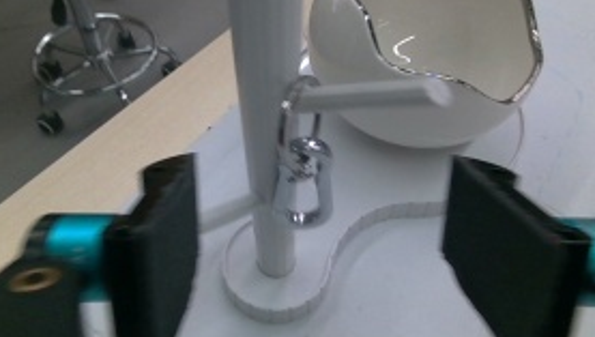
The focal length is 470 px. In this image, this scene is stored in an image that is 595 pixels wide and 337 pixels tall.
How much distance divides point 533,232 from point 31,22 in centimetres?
160.8

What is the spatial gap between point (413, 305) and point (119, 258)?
0.664 feet

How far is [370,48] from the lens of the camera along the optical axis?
0.221 meters

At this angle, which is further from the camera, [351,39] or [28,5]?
[28,5]

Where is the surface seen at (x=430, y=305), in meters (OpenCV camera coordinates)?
(0.070, 0.072, 0.247)

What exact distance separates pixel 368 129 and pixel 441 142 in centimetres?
4.0

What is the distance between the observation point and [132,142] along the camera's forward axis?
1.034 feet

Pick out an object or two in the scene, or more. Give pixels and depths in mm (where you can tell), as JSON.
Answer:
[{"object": "eggshell bowl", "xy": [422, 48], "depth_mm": 299}, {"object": "white stand", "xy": [263, 104], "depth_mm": 143}, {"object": "small metal clasp", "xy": [303, 177]}]

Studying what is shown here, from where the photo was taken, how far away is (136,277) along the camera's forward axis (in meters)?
0.076

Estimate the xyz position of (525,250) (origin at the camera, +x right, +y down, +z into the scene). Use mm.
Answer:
(38, 14, 79)

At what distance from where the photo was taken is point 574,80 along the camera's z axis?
373 mm

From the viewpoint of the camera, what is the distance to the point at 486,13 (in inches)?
11.53

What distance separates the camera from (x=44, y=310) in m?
0.060

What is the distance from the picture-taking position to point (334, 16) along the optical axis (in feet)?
0.771

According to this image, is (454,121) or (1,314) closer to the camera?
(1,314)

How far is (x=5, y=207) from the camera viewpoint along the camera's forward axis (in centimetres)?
27.7

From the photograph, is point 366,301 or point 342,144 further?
point 342,144
